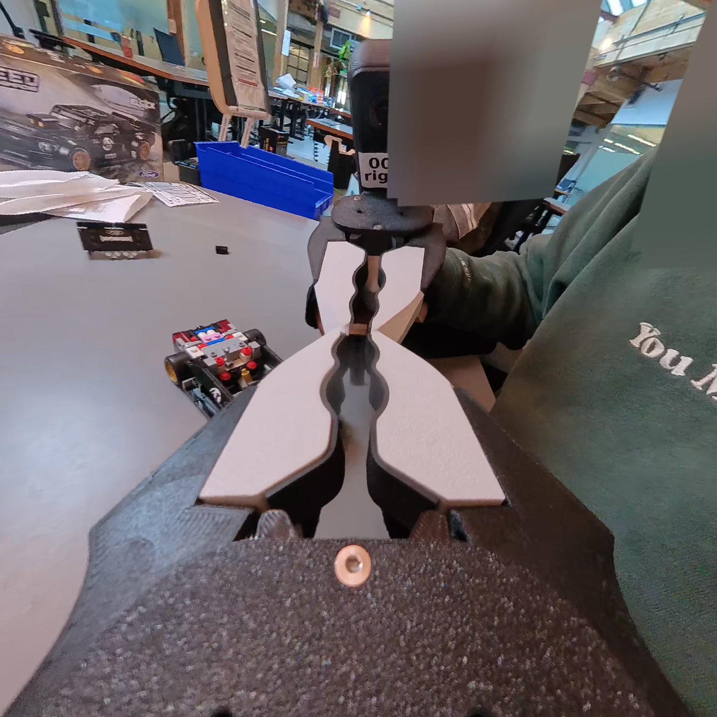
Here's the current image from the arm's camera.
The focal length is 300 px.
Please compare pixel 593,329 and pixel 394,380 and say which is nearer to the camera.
Pixel 394,380
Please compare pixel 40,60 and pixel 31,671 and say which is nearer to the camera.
Pixel 31,671
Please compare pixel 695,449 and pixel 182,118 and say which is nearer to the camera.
Pixel 695,449
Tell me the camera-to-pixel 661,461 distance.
15.4 cm
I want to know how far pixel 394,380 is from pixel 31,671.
18.5 cm
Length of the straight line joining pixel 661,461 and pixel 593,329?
10.0 cm
